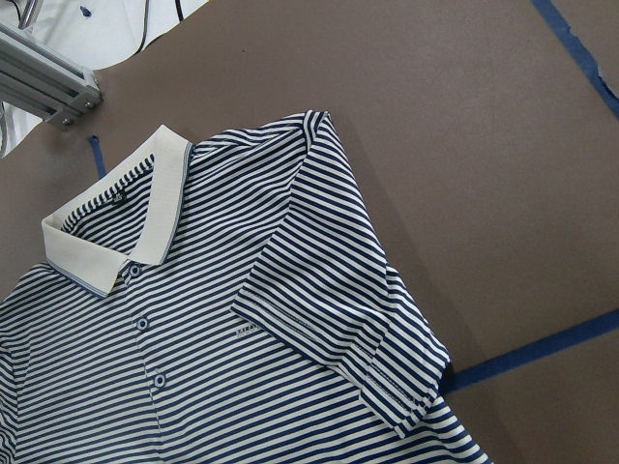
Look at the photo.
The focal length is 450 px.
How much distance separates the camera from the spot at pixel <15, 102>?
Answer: roughly 431 millimetres
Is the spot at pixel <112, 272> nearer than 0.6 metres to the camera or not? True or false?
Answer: true
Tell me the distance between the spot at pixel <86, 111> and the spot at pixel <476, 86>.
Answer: roughly 387 millimetres
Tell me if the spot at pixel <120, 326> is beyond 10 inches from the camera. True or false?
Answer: true
